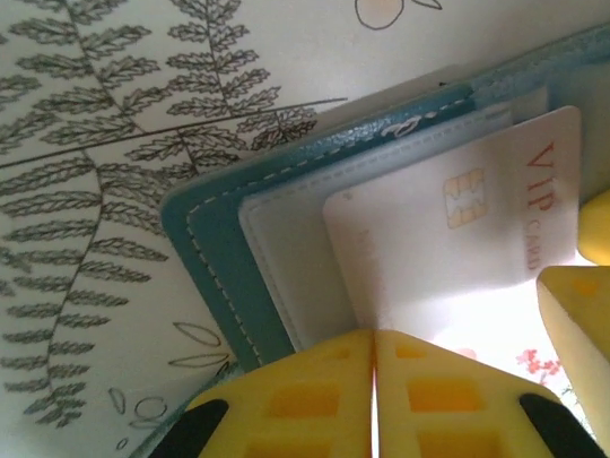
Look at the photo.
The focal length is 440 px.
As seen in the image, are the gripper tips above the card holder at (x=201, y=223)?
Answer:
No
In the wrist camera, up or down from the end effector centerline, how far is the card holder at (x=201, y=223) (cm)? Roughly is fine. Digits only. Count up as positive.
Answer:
3
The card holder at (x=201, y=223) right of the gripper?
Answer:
No
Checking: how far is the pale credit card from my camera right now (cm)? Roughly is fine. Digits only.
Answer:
9
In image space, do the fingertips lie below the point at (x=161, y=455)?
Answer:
No
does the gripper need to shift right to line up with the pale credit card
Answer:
Yes
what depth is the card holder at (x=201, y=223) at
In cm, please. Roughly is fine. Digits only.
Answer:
7
